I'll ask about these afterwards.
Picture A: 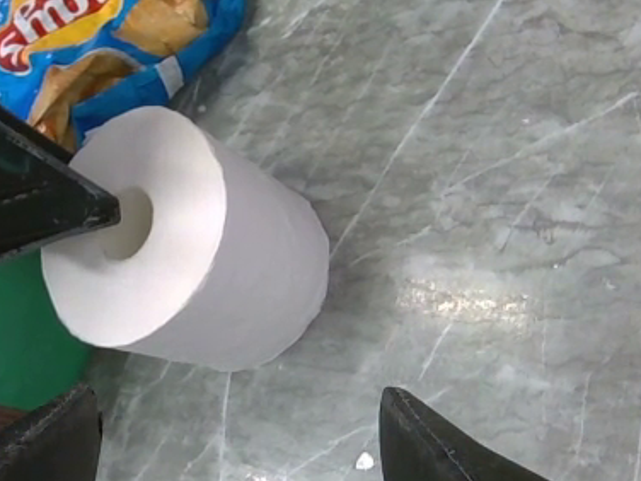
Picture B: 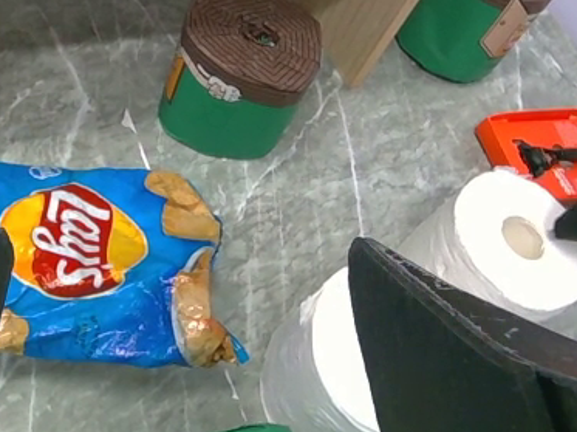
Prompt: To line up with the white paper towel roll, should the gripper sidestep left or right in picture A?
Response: left

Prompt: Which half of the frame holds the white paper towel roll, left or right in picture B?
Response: right

